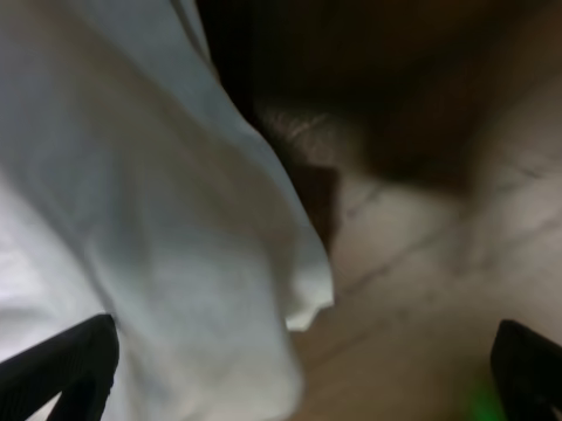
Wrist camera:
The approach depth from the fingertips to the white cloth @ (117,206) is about 0.033 m.
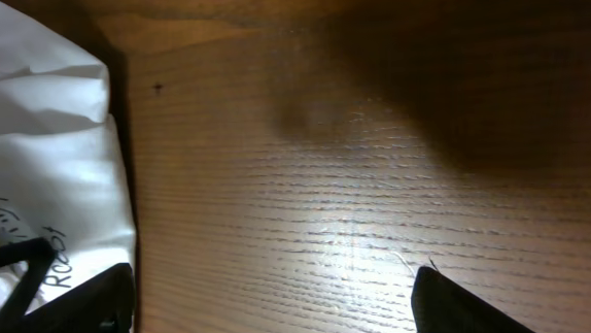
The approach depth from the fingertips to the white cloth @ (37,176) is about 0.076 m.
